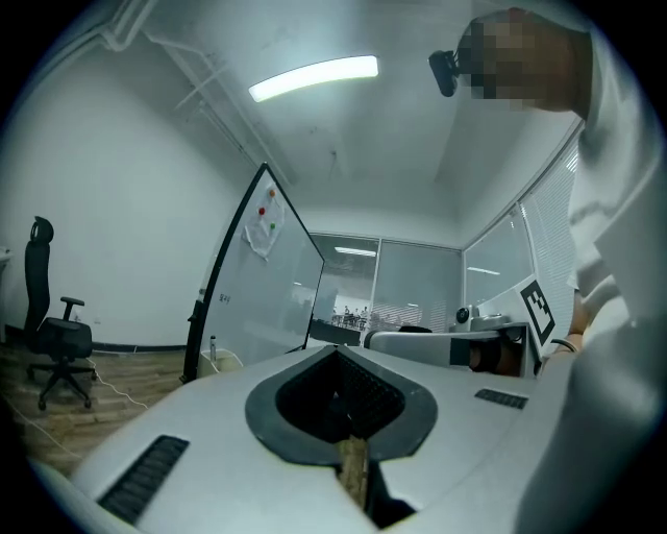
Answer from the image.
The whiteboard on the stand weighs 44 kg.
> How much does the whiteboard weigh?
44 kg
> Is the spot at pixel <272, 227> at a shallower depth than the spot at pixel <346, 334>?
Yes.
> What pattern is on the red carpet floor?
It's a brown wood-look floor, not red carpet.
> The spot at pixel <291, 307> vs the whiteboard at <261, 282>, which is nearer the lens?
The whiteboard at <261, 282>.
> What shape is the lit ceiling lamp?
Long and narrow, like a bar
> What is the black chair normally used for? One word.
Sitting
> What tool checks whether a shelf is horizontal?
A spirit level
